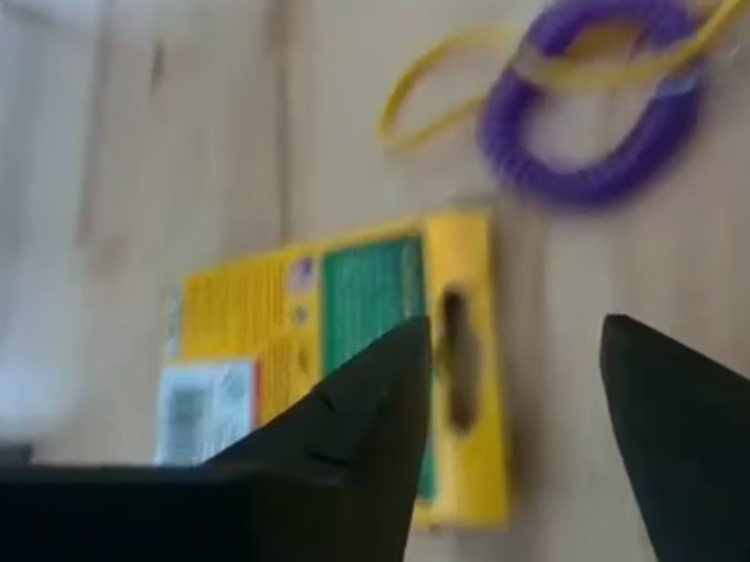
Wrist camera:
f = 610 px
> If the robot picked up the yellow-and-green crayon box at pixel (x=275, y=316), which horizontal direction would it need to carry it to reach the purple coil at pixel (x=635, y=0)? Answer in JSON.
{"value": "right"}
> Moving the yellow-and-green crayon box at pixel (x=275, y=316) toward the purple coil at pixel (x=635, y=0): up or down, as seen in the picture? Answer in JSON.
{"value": "up"}
